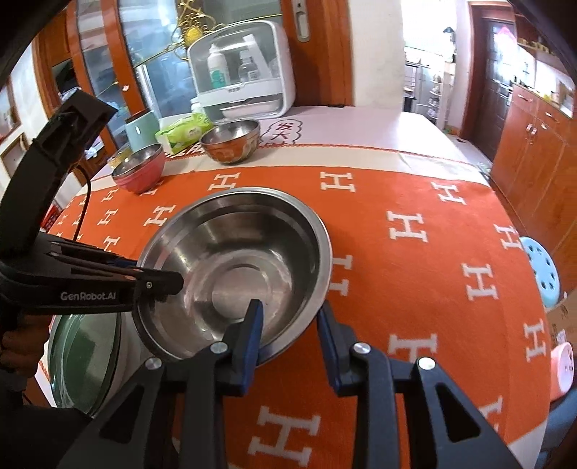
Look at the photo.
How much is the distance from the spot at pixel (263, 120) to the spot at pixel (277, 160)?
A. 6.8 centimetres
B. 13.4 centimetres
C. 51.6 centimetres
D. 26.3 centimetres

D

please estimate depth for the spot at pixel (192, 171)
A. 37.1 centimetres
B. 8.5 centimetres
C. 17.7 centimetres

A

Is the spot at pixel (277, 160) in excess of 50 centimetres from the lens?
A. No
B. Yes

A

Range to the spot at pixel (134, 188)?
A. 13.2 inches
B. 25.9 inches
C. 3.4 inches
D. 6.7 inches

A

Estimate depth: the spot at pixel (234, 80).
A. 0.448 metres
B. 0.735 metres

A

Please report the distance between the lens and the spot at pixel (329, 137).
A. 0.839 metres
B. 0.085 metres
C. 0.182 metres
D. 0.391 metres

D

